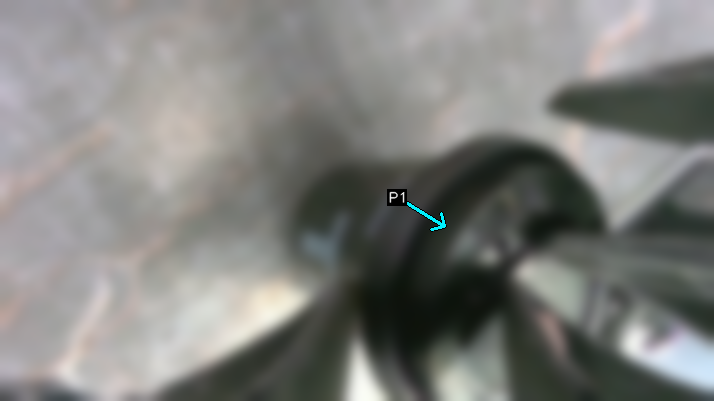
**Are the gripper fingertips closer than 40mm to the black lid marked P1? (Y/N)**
Y.

